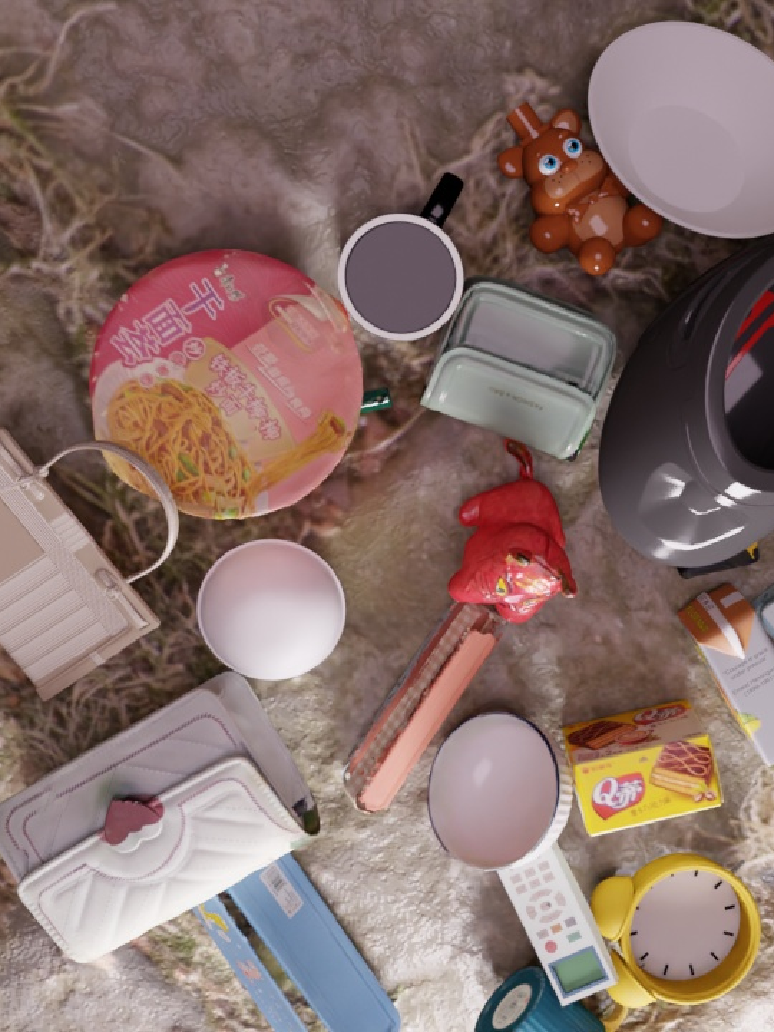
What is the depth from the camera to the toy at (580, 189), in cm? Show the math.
Edge pixels: (506, 116), (619, 254)
True span across the view: about 12.4 cm
Span in the image = sqrt((619 - 506)^2 + (254 - 116)^2) = 178 px
Focal length: about 1320 px
Distance from the camera = focal length * true span / span in the image = 1320 * 12.4 / 178 = 92.0 cm
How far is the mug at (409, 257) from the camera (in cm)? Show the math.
Edge pixels: (441, 176), (440, 328)
True span across the view: about 10.4 cm
Span in the image = sqrt((441 - 440)^2 + (328 - 176)^2) = 152 px
Distance from the camera = focal length * true span / span in the image = 1320 * 10.4 / 152 = 90.3 cm
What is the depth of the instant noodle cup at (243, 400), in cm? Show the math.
Edge pixels: (90, 383), (364, 383)
True span across the view: about 18.8 cm
Span in the image = 364 - 90 = 274 px
Distance from the camera = focal length * true span / span in the image = 1320 * 18.8 / 274 = 90.6 cm
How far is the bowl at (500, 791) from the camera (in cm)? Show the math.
Edge pixels: (500, 712), (500, 869)
True span across the view: about 12.0 cm
Span in the image = 869 - 712 = 157 px
Distance from the camera = focal length * true span / span in the image = 1320 * 12.0 / 157 = 100.9 cm
